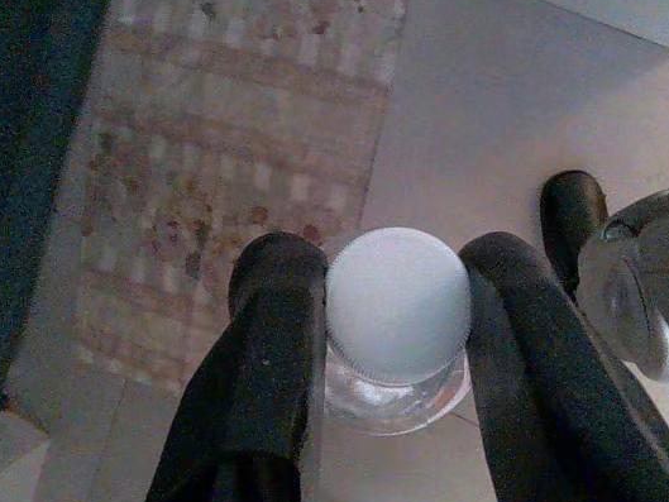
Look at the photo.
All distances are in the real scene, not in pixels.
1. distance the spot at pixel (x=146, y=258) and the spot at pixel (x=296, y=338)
They're about 740 mm apart.
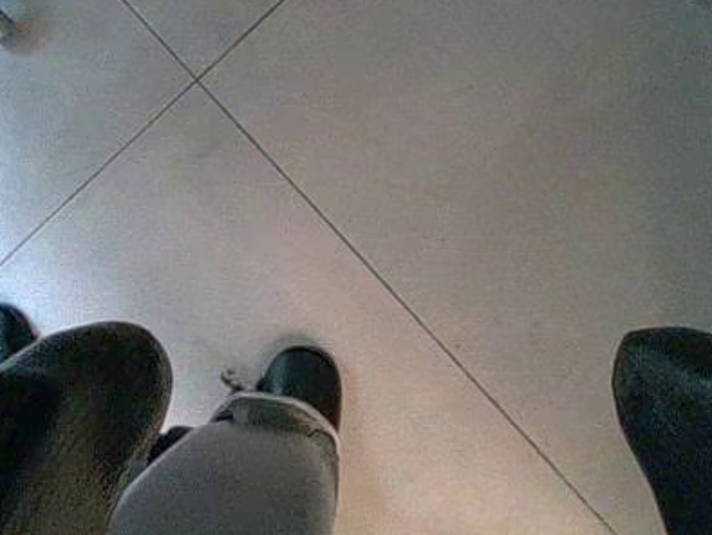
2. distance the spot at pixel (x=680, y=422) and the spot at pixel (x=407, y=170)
They're about 568 mm apart.
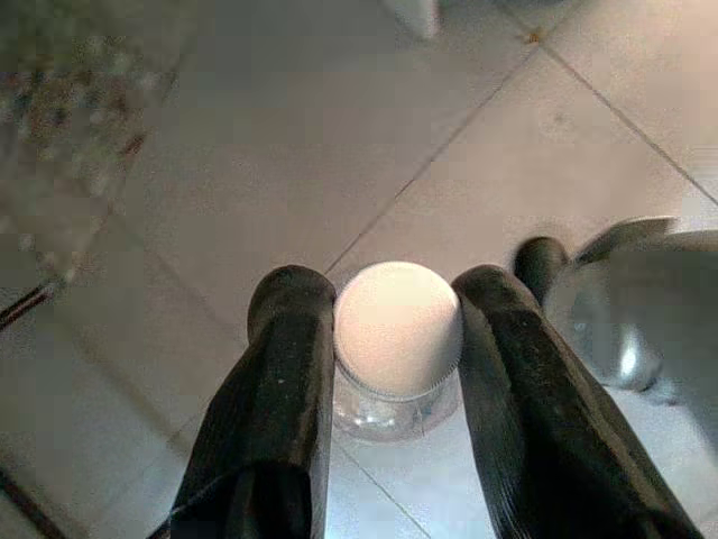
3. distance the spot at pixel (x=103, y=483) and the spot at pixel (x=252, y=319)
They're about 950 mm apart.
